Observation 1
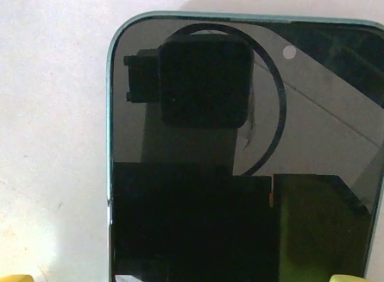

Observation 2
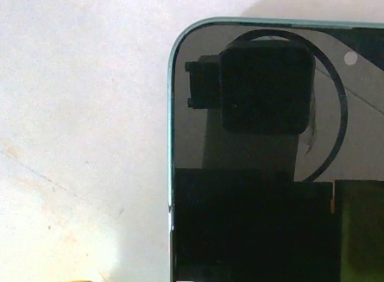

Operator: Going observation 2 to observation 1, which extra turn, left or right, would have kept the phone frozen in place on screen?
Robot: left
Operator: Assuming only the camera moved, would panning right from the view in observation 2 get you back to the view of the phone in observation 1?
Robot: yes
